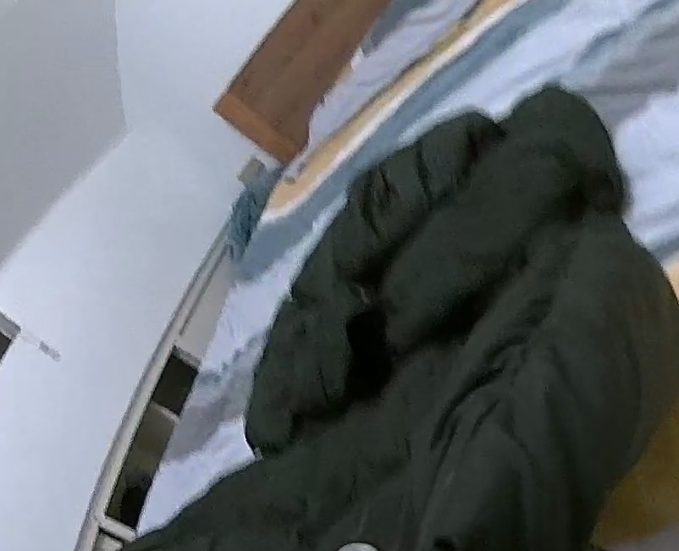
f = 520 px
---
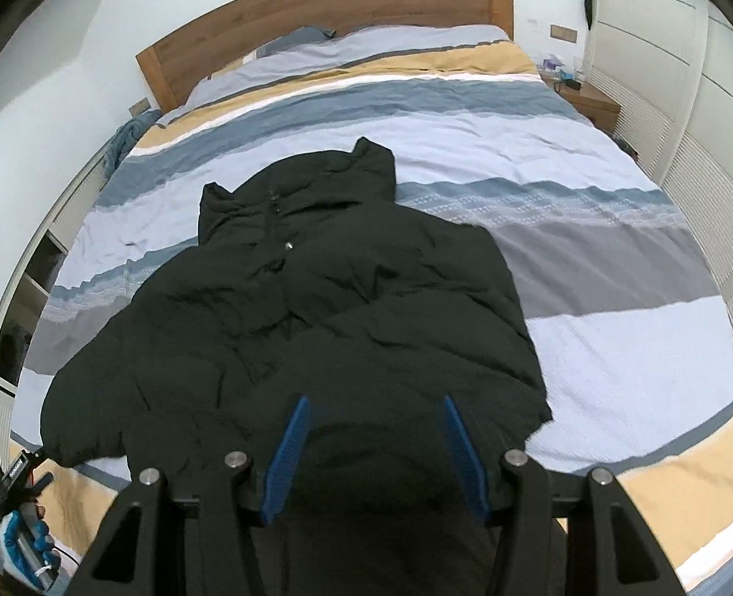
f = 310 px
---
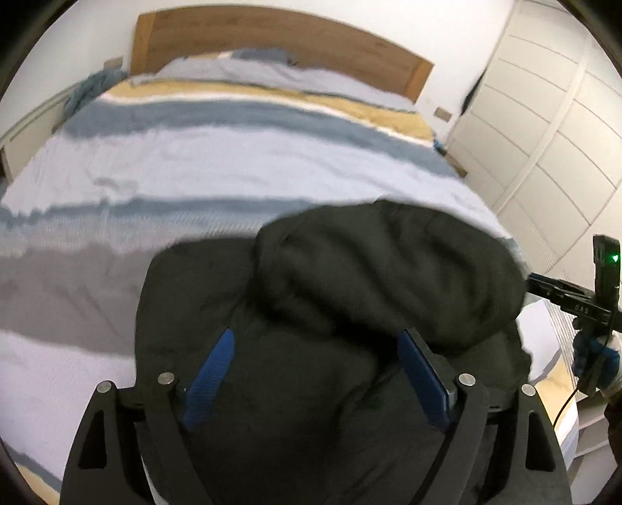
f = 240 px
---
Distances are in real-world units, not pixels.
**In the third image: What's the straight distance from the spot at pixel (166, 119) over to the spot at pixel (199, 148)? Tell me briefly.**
Approximately 0.27 m.

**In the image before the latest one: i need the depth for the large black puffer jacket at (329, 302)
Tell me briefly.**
0.34 m or so.

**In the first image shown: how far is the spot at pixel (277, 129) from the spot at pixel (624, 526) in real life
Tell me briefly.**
Close to 2.30 m.

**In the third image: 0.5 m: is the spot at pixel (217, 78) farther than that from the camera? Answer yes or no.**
yes

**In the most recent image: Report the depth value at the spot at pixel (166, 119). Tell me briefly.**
0.53 m from the camera.

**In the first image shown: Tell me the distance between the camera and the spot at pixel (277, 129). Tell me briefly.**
2.33 m, roughly.

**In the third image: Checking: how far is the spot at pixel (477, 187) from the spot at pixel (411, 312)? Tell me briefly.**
It's about 1.75 m.

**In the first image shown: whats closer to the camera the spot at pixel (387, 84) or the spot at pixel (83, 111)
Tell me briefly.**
The spot at pixel (387, 84) is nearer.

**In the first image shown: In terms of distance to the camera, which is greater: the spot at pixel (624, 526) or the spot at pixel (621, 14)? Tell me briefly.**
That would be the spot at pixel (621, 14).

